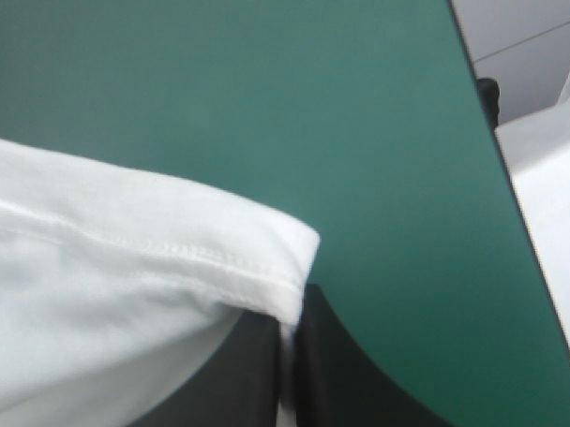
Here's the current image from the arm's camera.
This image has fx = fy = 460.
Measured from the camera, the spot at (324, 421) is 65 mm away.
Measured from the camera, the spot at (188, 123) is 160 mm away.
Measured from the camera, the spot at (173, 29) is 160 mm away.
Measured from the camera, the spot at (287, 376) is 113 mm away.
Measured from the camera, the spot at (134, 131) is 158 mm away.
Measured from the camera, the spot at (16, 25) is 155 mm away.
